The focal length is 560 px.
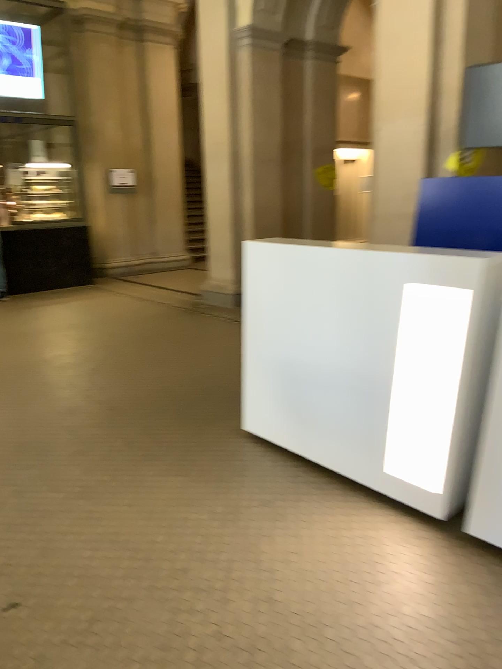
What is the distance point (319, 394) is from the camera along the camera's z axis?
9.11 feet

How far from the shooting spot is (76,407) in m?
3.80

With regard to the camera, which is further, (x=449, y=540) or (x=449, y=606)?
(x=449, y=540)

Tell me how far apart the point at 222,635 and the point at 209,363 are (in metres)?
2.98

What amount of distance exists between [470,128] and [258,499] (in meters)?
2.89

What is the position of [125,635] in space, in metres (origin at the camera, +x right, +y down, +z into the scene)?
(-0.42, 1.00, 1.84)

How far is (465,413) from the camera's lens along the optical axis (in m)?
2.22

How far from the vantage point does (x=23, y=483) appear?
282 cm

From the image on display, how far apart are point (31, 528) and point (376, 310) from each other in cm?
178

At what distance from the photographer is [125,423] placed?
11.6 feet

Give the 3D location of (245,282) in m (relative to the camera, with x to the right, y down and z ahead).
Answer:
(-0.03, -0.27, 2.97)

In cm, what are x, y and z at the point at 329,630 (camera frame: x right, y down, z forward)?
(26, 99, 185)

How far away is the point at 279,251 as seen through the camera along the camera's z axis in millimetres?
2752

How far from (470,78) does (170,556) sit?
357cm

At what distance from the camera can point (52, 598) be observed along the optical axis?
2.02 m

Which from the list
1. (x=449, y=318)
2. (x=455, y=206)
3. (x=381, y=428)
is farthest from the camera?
(x=455, y=206)

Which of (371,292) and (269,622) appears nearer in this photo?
(269,622)

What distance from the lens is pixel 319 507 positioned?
256 centimetres

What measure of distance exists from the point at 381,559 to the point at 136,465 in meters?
1.39

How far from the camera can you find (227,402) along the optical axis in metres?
3.84

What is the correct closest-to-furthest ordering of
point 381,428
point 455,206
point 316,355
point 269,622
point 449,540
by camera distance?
point 269,622 < point 449,540 < point 381,428 < point 316,355 < point 455,206

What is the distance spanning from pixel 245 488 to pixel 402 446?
786 mm

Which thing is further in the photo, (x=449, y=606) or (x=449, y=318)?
(x=449, y=318)
